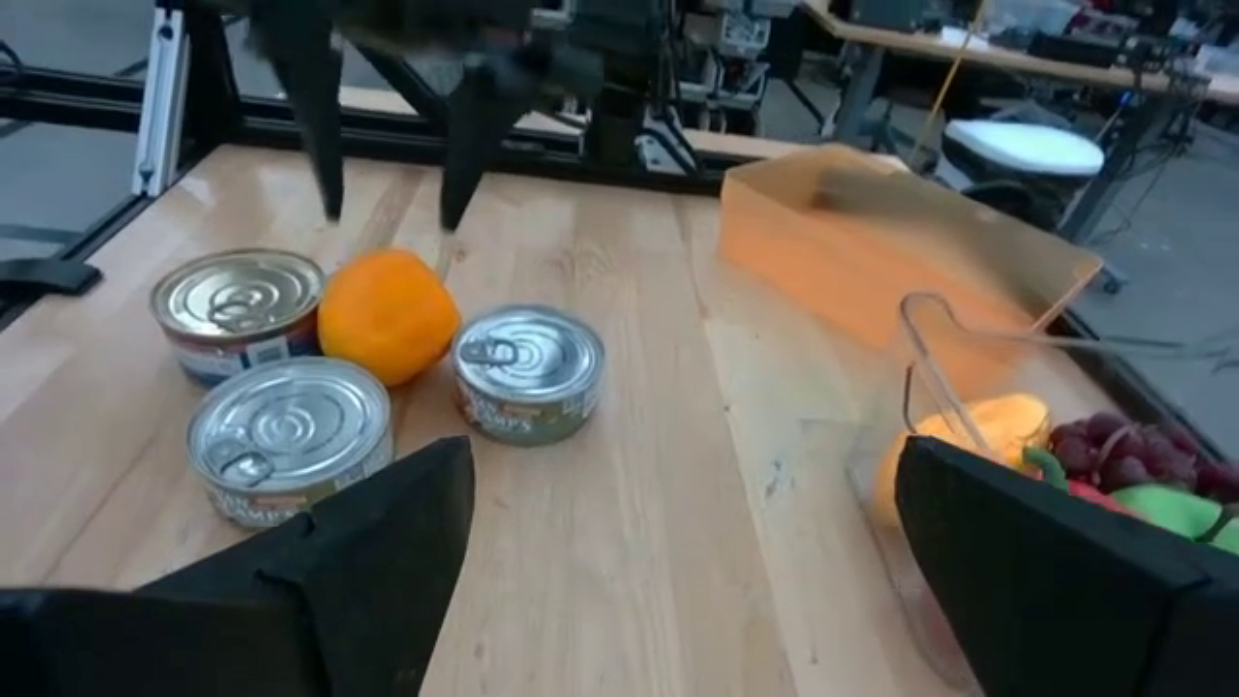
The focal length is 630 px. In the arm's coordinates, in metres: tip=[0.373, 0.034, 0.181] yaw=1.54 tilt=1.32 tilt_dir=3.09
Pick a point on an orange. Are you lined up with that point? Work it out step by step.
Orange: at (390, 316)
Spot straight below the gripper: below the image
Error right in the image ≈ -0.121 m
Error up in the image ≈ 0.196 m
Image right, in the arm's axes = (cos(yaw), sin(yaw)) = (cos(1.54), sin(1.54)) = (0.031, 1.000)
Image up, in the arm's axes = (-sin(yaw), cos(yaw)) = (-1.000, 0.031)
Move = error right × image right + error up × image up = -0.121 × (0.031, 1.000) + 0.196 × (-1.000, 0.031) = (-0.200, -0.115) m
New position = tip + move = (0.373, 0.034) + (-0.200, -0.115) = (0.173, -0.081) m
Distance to move = √((-0.200)² + (-0.115)²) = 0.231 m
Lined up (within 0.02 m)? 0.231 ≥ 0.02, so no
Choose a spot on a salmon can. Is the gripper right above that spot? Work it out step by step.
Salmon can: at (235, 303)
Spot straight below the gripper: below the image
Error right in the image ≈ -0.209 m
Error up in the image ≈ 0.209 m
Image right, in the arm's axes = (cos(yaw), sin(yaw)) = (cos(1.54), sin(1.54)) = (0.031, 1.000)
Image up, in the arm's axes = (-sin(yaw), cos(yaw)) = (-1.000, 0.031)
Move = error right × image right + error up × image up = -0.209 × (0.031, 1.000) + 0.209 × (-1.000, 0.031) = (-0.215, -0.203) m
New position = tip + move = (0.373, 0.034) + (-0.215, -0.203) = (0.158, -0.169) m
Distance to move = √((-0.215)² + (-0.203)²) = 0.296 m
Lined up (within 0.02 m)? 0.296 ≥ 0.02, so no
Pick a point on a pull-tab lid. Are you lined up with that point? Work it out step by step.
Pull-tab lid: at (527, 349)
Spot straight below the gripper: below the image
Error right in the image ≈ -0.050 m
Error up in the image ≈ 0.207 m
Image right, in the arm's axes = (cos(yaw), sin(yaw)) = (cos(1.54), sin(1.54)) = (0.031, 1.000)
Image up, in the arm's axes = (-sin(yaw), cos(yaw)) = (-1.000, 0.031)
Move = error right × image right + error up × image up = -0.050 × (0.031, 1.000) + 0.207 × (-1.000, 0.031) = (-0.209, -0.044) m
New position = tip + move = (0.373, 0.034) + (-0.209, -0.044) = (0.164, -0.010) m
Distance to move = √((-0.209)² + (-0.044)²) = 0.214 m
Lined up (within 0.02 m)? 0.214 ≥ 0.02, so no
